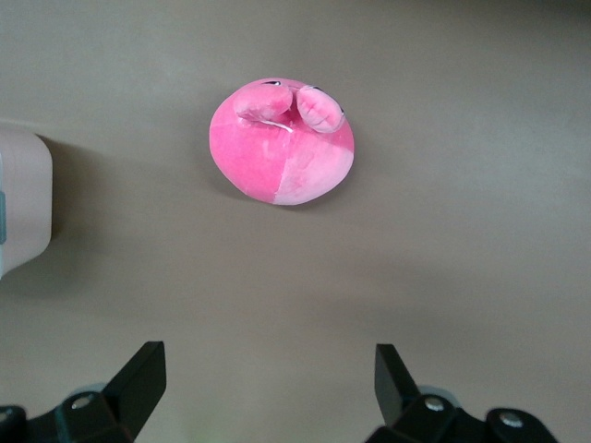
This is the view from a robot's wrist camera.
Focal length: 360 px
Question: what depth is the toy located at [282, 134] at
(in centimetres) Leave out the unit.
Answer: 40.0

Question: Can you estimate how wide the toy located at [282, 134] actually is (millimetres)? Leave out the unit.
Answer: 184

